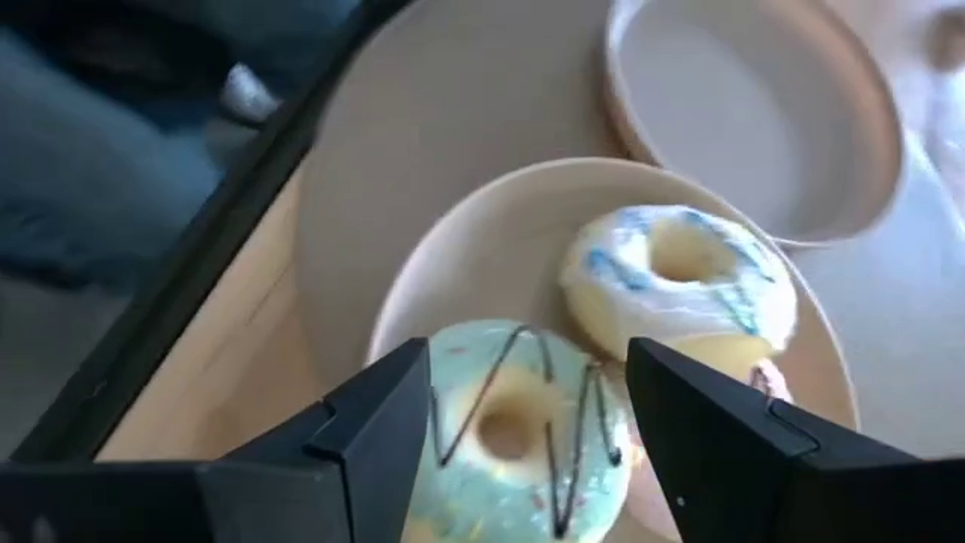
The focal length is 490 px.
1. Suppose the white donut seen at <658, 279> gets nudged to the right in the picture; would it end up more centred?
No.
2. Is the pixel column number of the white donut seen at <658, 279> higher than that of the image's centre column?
Yes.
